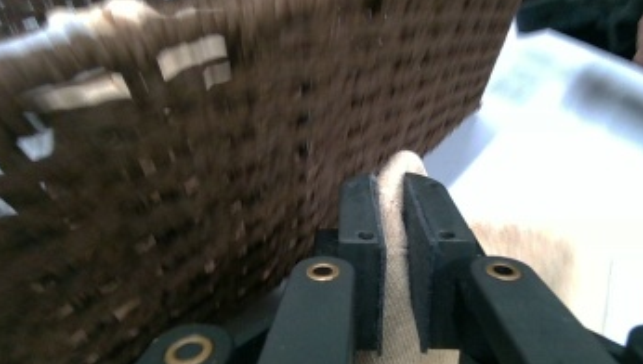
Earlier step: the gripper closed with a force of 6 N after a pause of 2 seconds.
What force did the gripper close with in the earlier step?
The gripper closed with a force of 6 N.

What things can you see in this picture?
A brown woven basket, black gripper fingers, beige fabric, a white surface

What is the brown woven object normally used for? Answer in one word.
Storage

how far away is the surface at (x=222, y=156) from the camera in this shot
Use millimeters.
Around 106 mm.

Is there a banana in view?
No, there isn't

